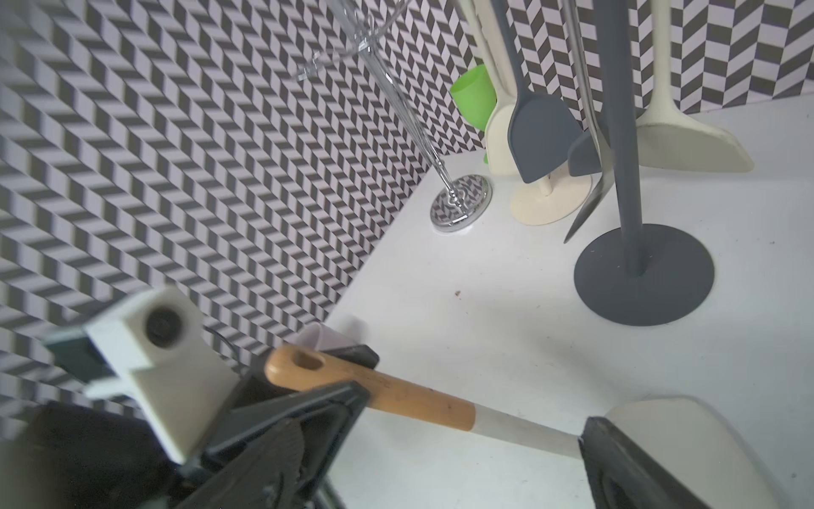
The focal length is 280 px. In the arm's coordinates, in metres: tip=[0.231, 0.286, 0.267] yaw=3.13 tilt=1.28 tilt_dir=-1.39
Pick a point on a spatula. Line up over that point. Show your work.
Spatula: pixel (544, 128)
Going straight down, the gripper lands at: (585, 508)
Error right in the image ≈ 0.102 m (as if seen from straight overhead; perspective puts the point's pixel left of the landing spot)
Error up in the image ≈ 0.356 m
Image right, in the arm's axes = (cos(yaw), sin(yaw)) = (cos(3.13), sin(3.13)) = (-1.000, 0.012)
Image up, in the arm's axes = (-sin(yaw), cos(yaw)) = (-0.012, -1.000)
Move = error right × image right + error up × image up = 0.102 × (-1.000, 0.012) + 0.356 × (-0.012, -1.000) = (-0.106, -0.355) m
New position = tip + move = (0.231, 0.286) + (-0.106, -0.355) = (0.125, -0.069) m
Distance to move = √((-0.106)² + (-0.355)²) = 0.370 m
Lined up before moving (within 0.02 m)? 0.370 ≥ 0.02, so no
